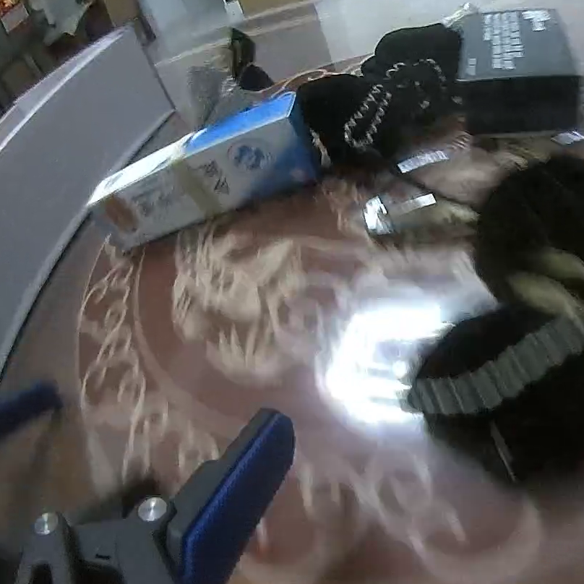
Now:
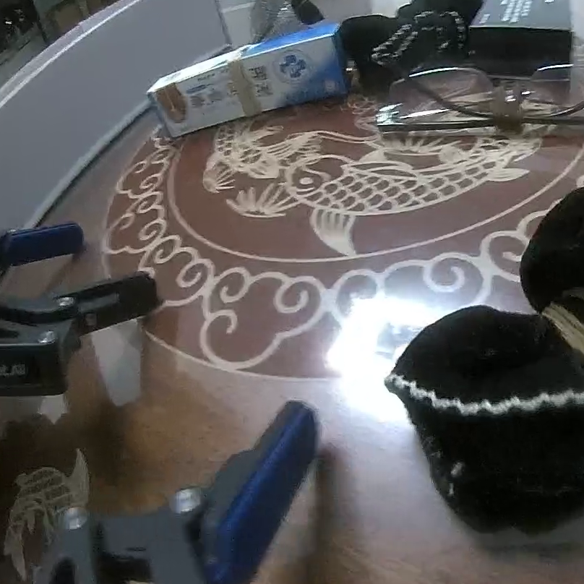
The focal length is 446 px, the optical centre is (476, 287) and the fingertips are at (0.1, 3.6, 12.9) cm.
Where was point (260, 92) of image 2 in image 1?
[216, 190]
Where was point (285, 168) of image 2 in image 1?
[266, 299]
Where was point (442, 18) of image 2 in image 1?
[418, 68]
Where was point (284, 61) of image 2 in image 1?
[237, 153]
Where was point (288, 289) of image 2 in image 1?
[315, 484]
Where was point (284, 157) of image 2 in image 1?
[262, 281]
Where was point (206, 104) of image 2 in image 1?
[157, 210]
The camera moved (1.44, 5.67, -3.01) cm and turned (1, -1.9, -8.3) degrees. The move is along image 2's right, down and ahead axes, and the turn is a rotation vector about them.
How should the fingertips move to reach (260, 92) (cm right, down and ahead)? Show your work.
Same point in image 1: (216, 190)
Lens distortion: too large to triangulate
Depth ≈ 23.6 cm
Right of the camera ≈ -13.5 cm
Down from the camera ≈ -12.1 cm
From the fingertips = (right, down, depth) - fingertips = (-13.5, -12.1, 23.6) - (0.1, 3.6, 12.9) = (-13.6, -15.7, 10.7) cm
Between the fingers? no
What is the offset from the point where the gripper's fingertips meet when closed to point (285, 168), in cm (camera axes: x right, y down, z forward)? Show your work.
Same point in image 1: (266, 299)
Lens distortion: too large to triangulate
Depth ≈ 20.8 cm
Right of the camera ≈ -9.8 cm
Down from the camera ≈ -6.1 cm
From the fingertips = (right, down, depth) - fingertips = (-9.8, -6.1, 20.8) - (0.1, 3.6, 12.9) = (-9.9, -9.7, 7.9) cm
Between the fingers? no
